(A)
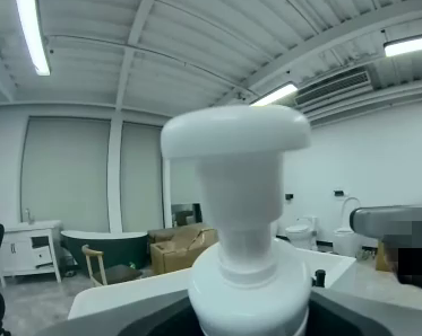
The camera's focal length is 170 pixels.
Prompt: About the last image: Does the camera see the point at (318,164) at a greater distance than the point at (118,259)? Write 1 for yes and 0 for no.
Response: 1

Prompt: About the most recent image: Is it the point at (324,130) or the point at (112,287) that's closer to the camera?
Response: The point at (112,287).

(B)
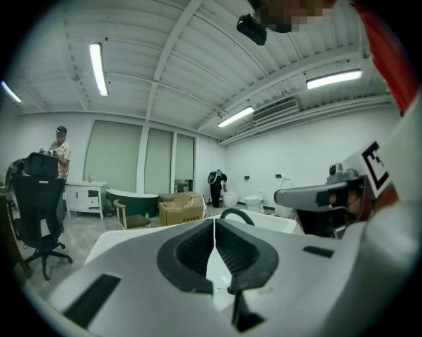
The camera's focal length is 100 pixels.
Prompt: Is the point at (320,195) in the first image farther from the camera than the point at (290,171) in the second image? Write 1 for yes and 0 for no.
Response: 1

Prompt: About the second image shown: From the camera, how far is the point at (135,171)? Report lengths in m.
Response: Approximately 2.47 meters.

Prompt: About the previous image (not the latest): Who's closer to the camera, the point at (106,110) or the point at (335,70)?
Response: The point at (335,70).

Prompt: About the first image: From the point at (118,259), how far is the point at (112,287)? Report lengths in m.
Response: Approximately 1.74 meters.

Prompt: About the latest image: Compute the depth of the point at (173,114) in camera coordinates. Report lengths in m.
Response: Approximately 2.77 meters.

